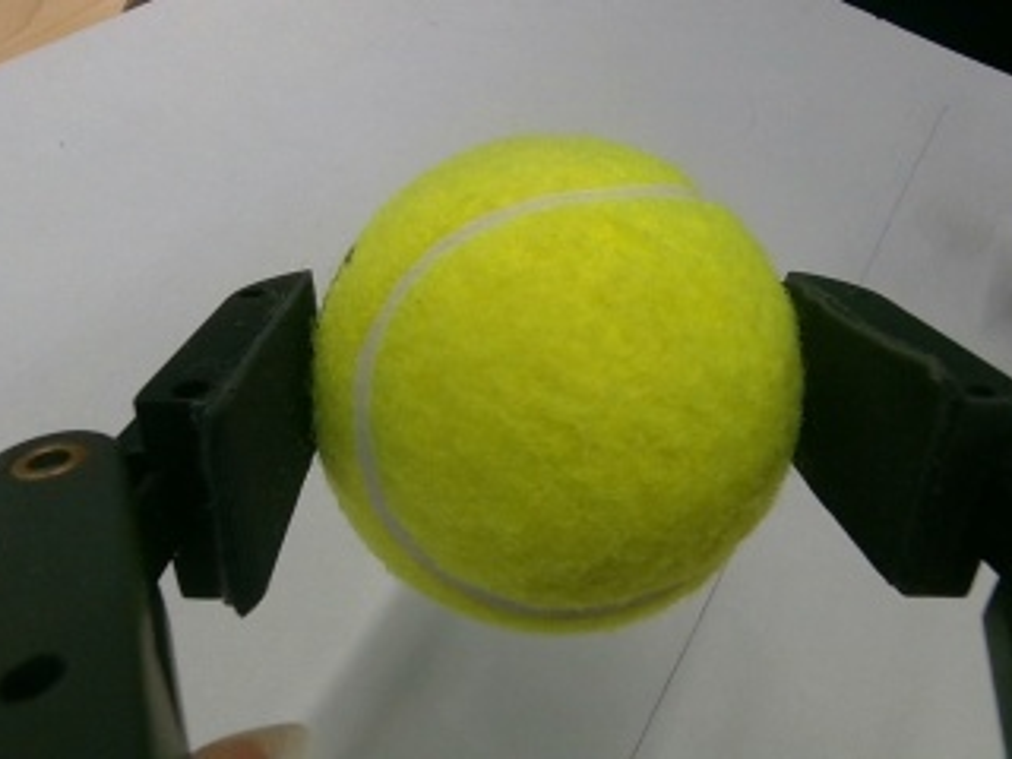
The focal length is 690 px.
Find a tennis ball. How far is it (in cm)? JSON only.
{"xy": [561, 355], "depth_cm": 7.9}
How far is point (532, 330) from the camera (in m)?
0.079
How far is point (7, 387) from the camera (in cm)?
18.0
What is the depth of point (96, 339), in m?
0.192
